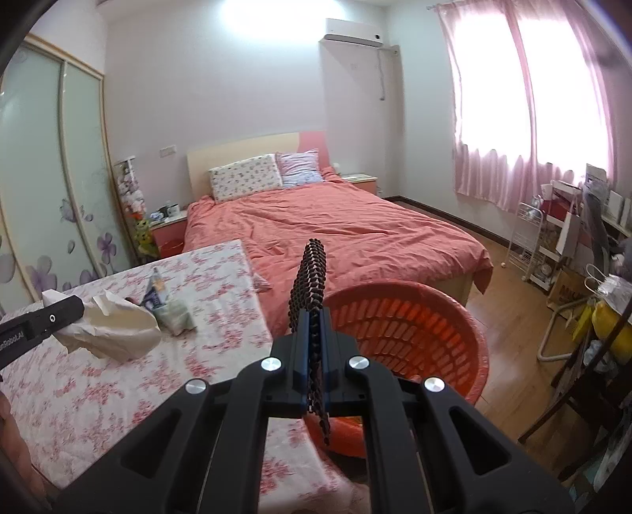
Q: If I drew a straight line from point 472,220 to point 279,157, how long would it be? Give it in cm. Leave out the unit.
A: 215.3
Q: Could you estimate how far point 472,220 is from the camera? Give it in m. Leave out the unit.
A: 2.205
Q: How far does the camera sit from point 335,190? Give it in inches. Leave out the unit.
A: 80.2
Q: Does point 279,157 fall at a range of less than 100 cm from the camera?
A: nope
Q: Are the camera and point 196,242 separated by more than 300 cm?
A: nope
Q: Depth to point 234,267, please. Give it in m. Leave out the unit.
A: 0.479
